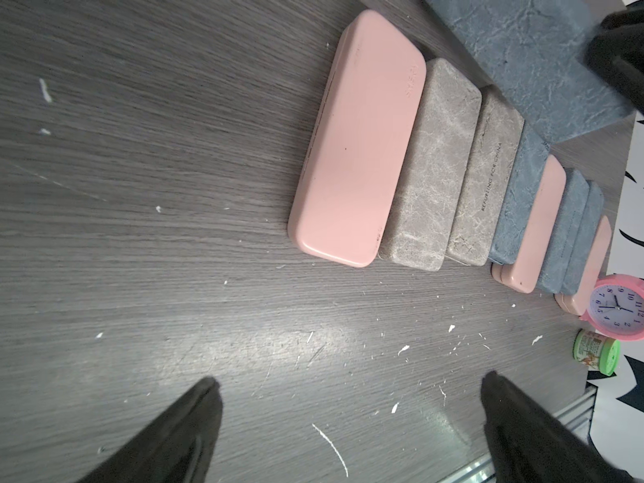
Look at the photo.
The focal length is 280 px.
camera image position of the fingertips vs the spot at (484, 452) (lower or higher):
Higher.
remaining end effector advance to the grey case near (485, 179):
200mm.
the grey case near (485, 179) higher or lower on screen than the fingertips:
Higher.
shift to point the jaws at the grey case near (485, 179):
134mm to the right / 14mm up.
